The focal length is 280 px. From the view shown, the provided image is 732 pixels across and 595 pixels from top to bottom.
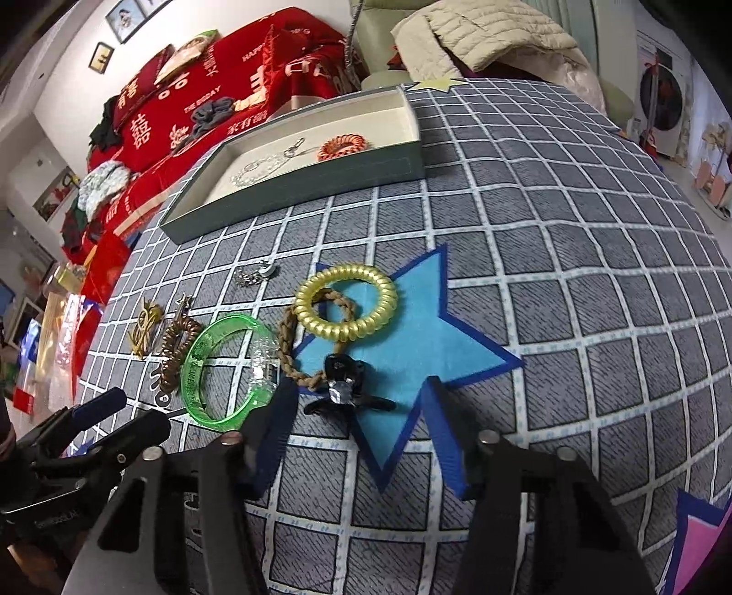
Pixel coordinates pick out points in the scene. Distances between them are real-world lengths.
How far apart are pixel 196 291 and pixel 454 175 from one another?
24.2 cm

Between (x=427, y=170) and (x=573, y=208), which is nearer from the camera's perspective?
(x=573, y=208)

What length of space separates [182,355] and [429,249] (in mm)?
181

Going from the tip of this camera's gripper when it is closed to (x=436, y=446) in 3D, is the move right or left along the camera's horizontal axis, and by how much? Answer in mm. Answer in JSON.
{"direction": "right", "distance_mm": 26}

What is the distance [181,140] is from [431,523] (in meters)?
2.063

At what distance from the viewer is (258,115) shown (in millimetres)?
882

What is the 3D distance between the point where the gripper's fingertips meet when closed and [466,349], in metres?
0.055

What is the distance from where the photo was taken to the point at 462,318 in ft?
0.456

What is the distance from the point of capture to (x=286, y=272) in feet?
0.639

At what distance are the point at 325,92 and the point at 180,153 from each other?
2.703 feet

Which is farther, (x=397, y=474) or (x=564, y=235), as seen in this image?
(x=564, y=235)

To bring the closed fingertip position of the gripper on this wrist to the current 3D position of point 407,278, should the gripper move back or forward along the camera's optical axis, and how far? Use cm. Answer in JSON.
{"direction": "forward", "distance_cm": 3.2}

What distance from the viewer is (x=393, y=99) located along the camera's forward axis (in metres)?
0.302

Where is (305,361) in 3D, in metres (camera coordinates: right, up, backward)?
(-0.029, -0.027, -0.152)

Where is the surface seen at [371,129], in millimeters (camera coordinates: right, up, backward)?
(16, 220, -287)

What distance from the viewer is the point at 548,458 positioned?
6.3 cm

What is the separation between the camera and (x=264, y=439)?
0.247ft

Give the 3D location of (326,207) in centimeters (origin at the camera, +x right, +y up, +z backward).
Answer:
(-2.6, 8.7, -22.1)

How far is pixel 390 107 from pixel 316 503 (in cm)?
42.9

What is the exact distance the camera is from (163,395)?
17.2cm

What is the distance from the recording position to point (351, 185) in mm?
217

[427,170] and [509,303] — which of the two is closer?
[509,303]

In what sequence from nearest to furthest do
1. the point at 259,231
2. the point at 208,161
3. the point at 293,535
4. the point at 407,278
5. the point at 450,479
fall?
the point at 450,479, the point at 293,535, the point at 407,278, the point at 259,231, the point at 208,161

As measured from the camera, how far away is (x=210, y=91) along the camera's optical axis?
3.650 ft

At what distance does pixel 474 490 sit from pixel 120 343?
340 millimetres

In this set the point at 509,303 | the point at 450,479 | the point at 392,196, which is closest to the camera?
the point at 450,479

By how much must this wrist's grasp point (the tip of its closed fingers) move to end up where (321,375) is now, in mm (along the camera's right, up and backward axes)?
(-20, 5, -9)
